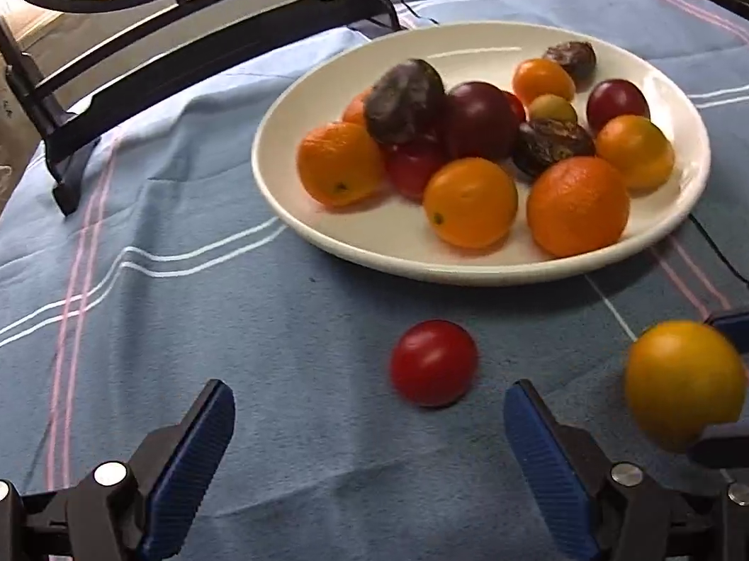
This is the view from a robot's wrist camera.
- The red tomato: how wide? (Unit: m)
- 0.031 m
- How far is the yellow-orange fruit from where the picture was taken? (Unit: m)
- 0.088 m
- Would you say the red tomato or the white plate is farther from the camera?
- The white plate
